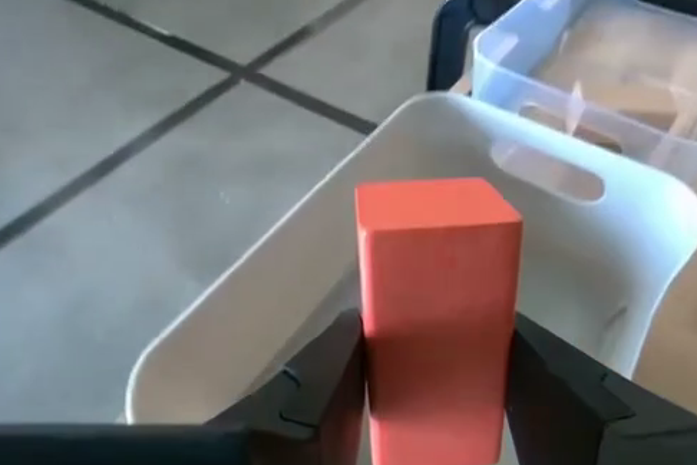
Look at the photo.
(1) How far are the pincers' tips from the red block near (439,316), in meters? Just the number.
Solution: 0.022
